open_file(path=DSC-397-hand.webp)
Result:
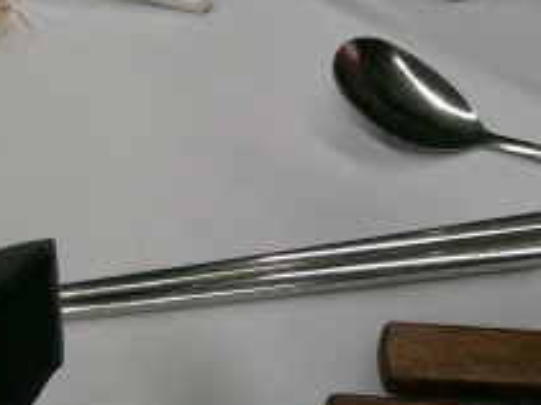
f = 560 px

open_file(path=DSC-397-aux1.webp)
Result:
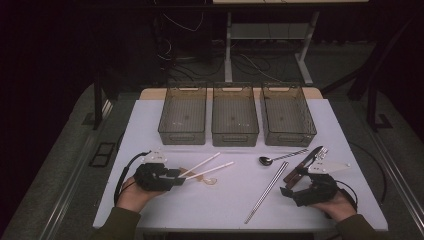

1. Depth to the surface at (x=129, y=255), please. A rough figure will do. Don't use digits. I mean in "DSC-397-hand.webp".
one hundred sixty millimetres
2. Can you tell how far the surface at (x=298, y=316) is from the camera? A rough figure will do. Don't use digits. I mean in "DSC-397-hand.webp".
one hundred forty-one millimetres
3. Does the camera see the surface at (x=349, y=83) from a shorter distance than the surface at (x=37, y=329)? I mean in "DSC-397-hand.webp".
nope
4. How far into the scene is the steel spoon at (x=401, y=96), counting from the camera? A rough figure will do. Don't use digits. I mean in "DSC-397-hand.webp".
one hundred sixty-eight millimetres
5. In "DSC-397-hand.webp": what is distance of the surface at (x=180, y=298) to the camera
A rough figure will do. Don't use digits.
one hundred forty-six millimetres
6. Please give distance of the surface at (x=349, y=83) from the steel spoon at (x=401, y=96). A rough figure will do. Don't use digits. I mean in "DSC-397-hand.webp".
sixteen millimetres
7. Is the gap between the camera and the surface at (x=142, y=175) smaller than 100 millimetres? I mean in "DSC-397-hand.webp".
nope
